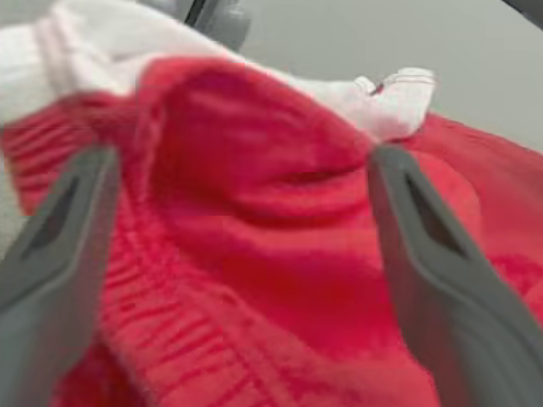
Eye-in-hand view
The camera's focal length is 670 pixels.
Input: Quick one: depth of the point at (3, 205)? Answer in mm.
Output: Around 186 millimeters.
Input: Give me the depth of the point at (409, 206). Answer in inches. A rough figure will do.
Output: Around 4 inches.
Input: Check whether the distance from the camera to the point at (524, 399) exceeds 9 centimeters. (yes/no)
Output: No.
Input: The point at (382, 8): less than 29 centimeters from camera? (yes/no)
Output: No.
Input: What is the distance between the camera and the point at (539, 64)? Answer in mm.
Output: Around 833 millimeters.
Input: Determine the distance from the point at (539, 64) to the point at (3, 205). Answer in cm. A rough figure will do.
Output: Around 79 centimeters.
